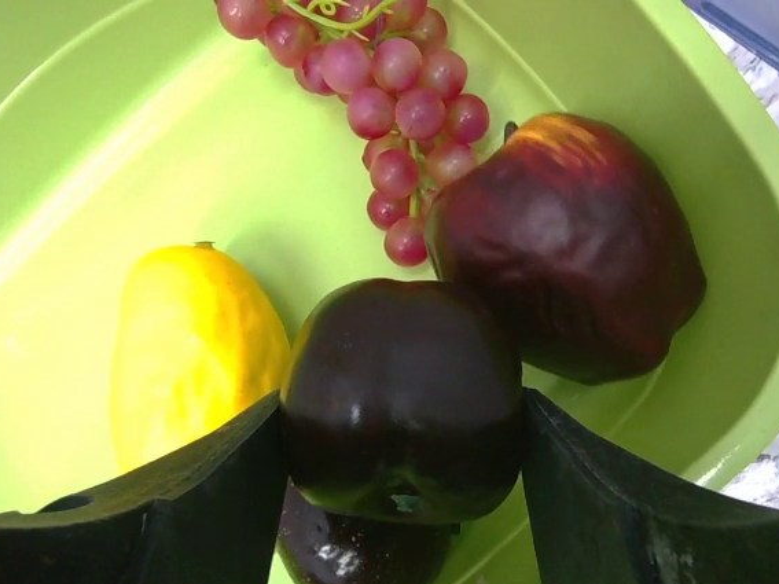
How much reach is still needed along the approach axis to get level with the bigger dark red fruit at pixel x=569, y=254? Report lengths in m. Just the number.
Answer:
0.03
distance camera the lemon at pixel x=193, y=344
Report lengths in m. Just the number.
Answer:
0.18
Lateral offset, tool tip to the bigger dark red fruit at pixel x=569, y=254? Report lengths in m.
Answer:
right 0.04
how far the dark plum at pixel x=397, y=366 from gripper fingers
Report lengths in m. Just the number.
Answer:
0.03
What's the lateral misalignment of the lemon at pixel x=193, y=344 relative to the jaws? Report lengths in m.
Answer:
left 0.07
